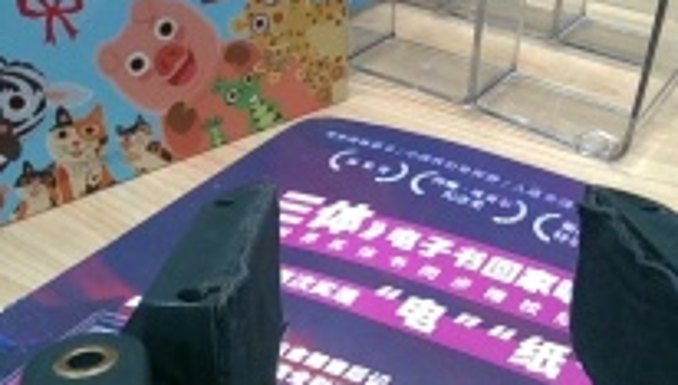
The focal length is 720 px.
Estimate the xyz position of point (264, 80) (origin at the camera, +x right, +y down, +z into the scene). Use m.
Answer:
(-0.035, -0.053, 0.345)

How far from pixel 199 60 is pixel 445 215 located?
15.2cm

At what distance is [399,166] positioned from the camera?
0.809 ft

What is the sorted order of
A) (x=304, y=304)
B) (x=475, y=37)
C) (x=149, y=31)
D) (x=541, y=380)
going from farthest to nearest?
(x=475, y=37), (x=149, y=31), (x=304, y=304), (x=541, y=380)

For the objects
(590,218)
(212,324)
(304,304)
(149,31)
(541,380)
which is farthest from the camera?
(149,31)

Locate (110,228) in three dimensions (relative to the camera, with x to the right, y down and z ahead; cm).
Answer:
(-9.3, 1.5, 29.7)

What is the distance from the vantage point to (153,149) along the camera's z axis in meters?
0.327

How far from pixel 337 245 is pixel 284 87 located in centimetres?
15.6

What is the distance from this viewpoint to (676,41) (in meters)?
0.311

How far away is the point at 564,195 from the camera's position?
0.742 ft

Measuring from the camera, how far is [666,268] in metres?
0.081

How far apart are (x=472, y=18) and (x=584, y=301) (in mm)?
372

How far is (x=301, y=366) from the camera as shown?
0.174 meters

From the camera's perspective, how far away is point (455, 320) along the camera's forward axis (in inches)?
7.24

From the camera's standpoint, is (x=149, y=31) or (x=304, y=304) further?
(x=149, y=31)

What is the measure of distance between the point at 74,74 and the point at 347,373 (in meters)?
0.187

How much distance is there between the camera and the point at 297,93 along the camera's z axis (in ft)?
1.178

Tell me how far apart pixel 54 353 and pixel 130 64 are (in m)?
0.250

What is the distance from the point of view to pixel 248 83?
0.341 meters

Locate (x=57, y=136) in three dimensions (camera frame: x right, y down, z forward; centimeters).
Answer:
(-11.6, -2.3, 30.1)

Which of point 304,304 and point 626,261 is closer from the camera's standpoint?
point 626,261

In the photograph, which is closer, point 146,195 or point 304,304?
point 304,304

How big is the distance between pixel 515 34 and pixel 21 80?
23.0 centimetres
